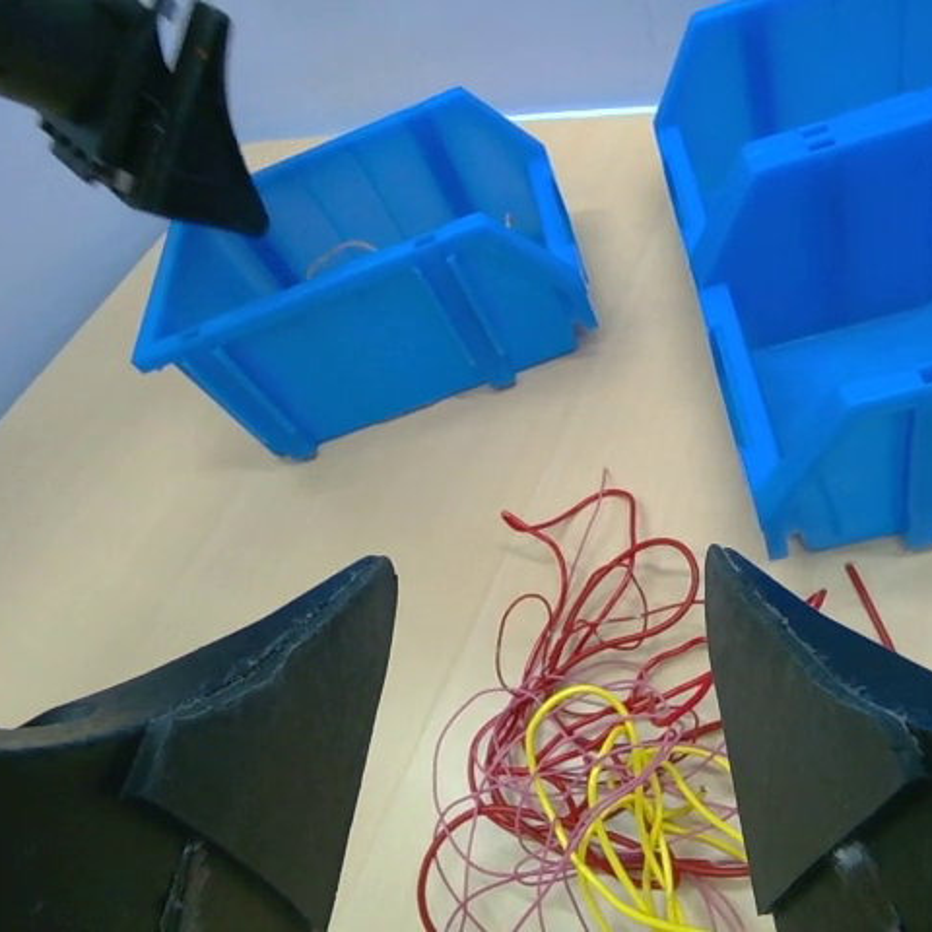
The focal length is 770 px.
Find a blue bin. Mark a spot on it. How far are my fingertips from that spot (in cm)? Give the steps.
Where the fingertips would meet: at (547, 570), depth ≈ 14.9 cm
Blue bin: at (412, 276), depth ≈ 39.0 cm
Ahead = object depth − fingertip depth = 39.0 − 14.9 = 24.1 cm
Right of the fingertips ≈ -7.7 cm
Down from the fingertips ≈ -11.8 cm
Distance = √(ahead² + right² + down²) = √(24.1² + (-7.7)² + (-11.8)²) = 27.9 cm
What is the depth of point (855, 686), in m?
0.082
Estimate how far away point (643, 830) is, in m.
0.274
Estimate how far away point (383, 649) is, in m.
0.140
